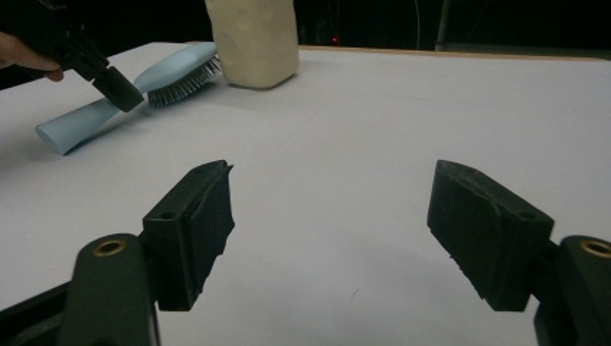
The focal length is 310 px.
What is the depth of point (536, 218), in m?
0.068
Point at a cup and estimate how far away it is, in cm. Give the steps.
Position in the image: (252, 38)
Opposite edges: (216, 44), (297, 44)
Size in the image = 297 - 216 = 81 px
Physical size ≈ 9.5 cm
Distance = focal length · physical size / size in the image = 310 · 9.5 / 81 = 36.4 cm
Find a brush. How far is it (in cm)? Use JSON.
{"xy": [78, 121], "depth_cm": 28.9}
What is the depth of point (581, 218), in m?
0.169
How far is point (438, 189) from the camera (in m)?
0.095
